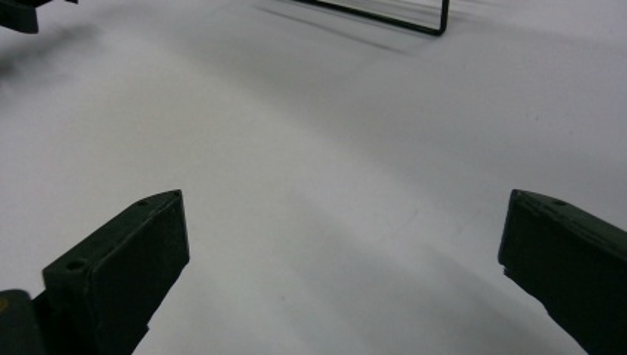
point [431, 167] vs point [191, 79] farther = point [191, 79]
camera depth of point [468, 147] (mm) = 155
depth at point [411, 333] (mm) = 111
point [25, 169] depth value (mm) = 224
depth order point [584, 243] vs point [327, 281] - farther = point [327, 281]
